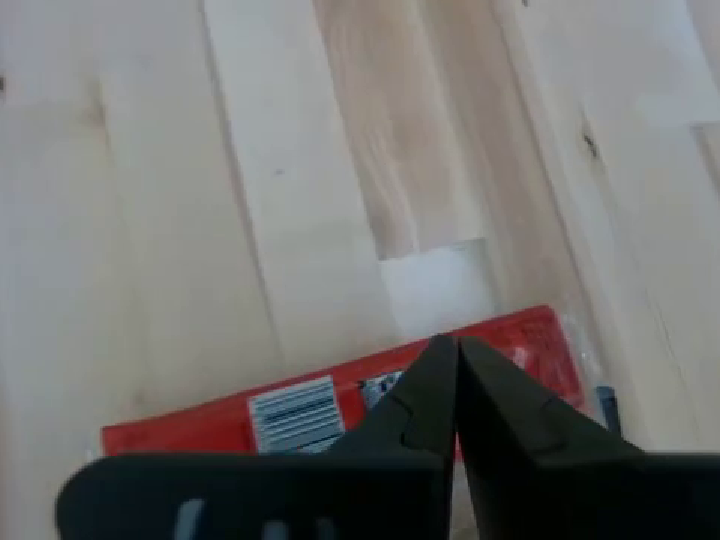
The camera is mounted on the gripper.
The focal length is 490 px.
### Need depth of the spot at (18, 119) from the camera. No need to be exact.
Looks like 19 cm.

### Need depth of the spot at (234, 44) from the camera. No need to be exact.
Looks like 20 cm.

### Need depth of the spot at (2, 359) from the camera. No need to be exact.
Looks like 18 cm.

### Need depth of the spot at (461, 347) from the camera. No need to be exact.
Looks like 10 cm.

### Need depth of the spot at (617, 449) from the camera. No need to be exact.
Looks like 6 cm.

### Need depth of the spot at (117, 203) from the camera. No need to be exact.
Looks like 19 cm.

